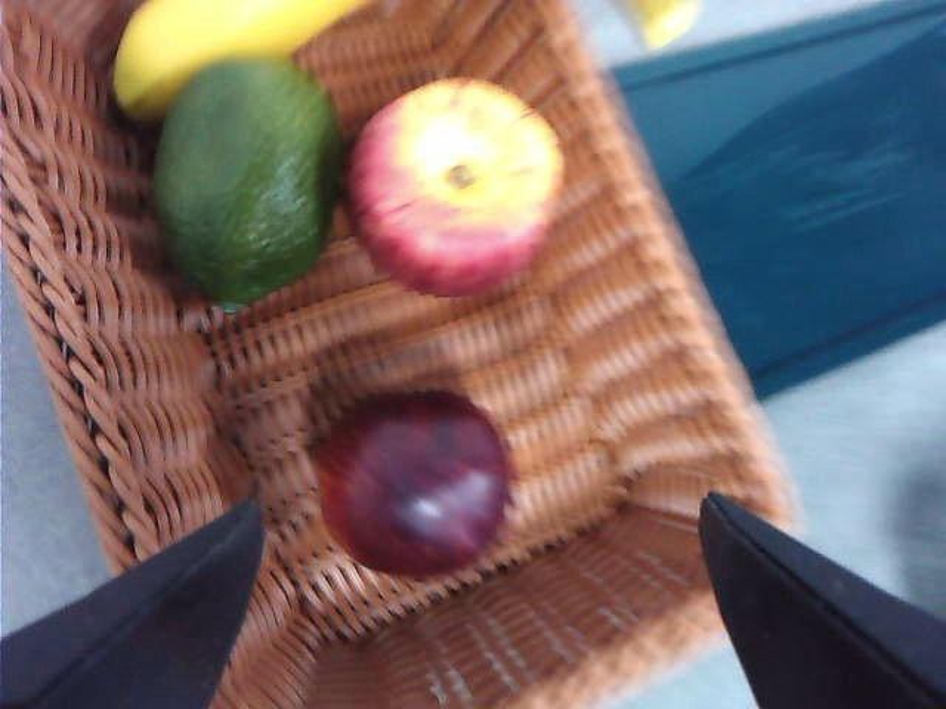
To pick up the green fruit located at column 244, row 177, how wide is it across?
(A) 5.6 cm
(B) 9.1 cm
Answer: (A) 5.6 cm
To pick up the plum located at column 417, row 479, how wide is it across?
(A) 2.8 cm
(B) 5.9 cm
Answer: (B) 5.9 cm
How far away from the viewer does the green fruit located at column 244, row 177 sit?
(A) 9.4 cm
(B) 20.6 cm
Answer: (B) 20.6 cm
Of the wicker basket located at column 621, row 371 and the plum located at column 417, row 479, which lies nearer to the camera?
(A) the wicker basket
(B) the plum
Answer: (B) the plum
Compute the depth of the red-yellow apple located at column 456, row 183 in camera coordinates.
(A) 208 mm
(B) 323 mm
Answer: (A) 208 mm
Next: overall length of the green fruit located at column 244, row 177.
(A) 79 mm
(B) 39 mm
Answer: (A) 79 mm
